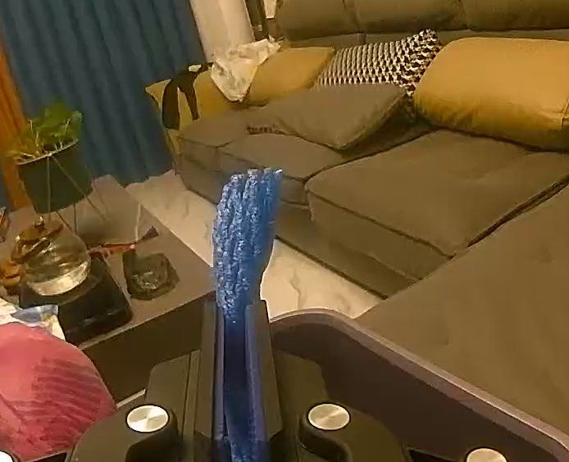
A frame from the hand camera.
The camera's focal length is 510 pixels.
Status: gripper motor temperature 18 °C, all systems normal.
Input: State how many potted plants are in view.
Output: There is one potted plant.
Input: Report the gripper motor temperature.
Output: The gripper motor temperature is 18 °C.
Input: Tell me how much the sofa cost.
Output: I can't tell the sofa's price from a photo.
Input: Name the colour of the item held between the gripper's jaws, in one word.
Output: Blue
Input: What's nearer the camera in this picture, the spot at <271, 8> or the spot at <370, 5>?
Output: spot at <370, 5>
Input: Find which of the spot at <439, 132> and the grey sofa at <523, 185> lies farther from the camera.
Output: spot at <439, 132>
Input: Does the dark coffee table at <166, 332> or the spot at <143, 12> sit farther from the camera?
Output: spot at <143, 12>
